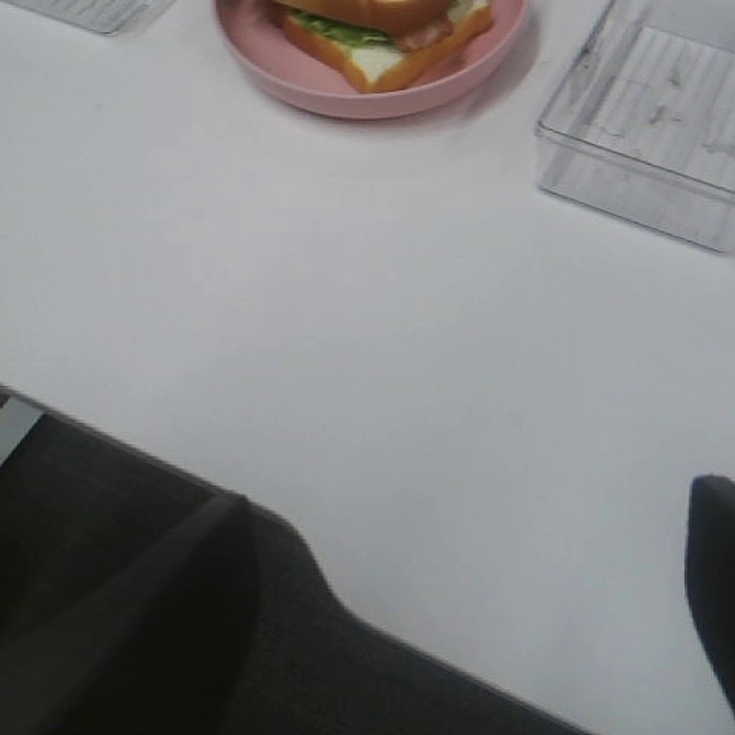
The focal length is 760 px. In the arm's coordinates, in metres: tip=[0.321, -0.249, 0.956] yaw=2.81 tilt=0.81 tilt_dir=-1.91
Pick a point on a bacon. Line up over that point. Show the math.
Bacon: at (435, 31)
Going straight down, the gripper lands at: (441, 641)
Error right in the picture ≈ -0.007 m
Error up in the picture ≈ 0.353 m
Picture right, in the arm's axes = (cos(yaw), sin(yaw)) = (cos(2.81), sin(2.81)) = (-0.946, 0.326)
Picture up, in the arm's axes = (-sin(yaw), cos(yaw)) = (-0.326, -0.946)
Move = error right × picture right + error up × picture up = -0.007 × (-0.946, 0.326) + 0.353 × (-0.326, -0.946) = (-0.108, -0.336) m
Goal = tip + move = (0.321, -0.249) + (-0.108, -0.336) = (0.213, -0.585) m
Distance to move = √((-0.108)² + (-0.336)²) = 0.353 m
Already lined up (within 0.02 m)? 0.353 ≥ 0.02, so no
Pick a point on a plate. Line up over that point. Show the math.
Plate: at (274, 65)
Going straight down, the gripper lands at: (441, 641)
Error right in the picture ≈ -0.111 m
Error up in the picture ≈ 0.348 m
Picture right, in the arm's axes = (cos(yaw), sin(yaw)) = (cos(2.81), sin(2.81)) = (-0.946, 0.326)
Picture up, in the arm's axes = (-sin(yaw), cos(yaw)) = (-0.326, -0.946)
Move = error right × picture right + error up × picture up = -0.111 × (-0.946, 0.326) + 0.348 × (-0.326, -0.946) = (-0.008, -0.365) m
Goal = tip + move = (0.321, -0.249) + (-0.008, -0.365) = (0.313, -0.614) m
Distance to move = √((-0.008)² + (-0.365)²) = 0.365 m
Already lined up (within 0.02 m)? 0.365 ≥ 0.02, so no
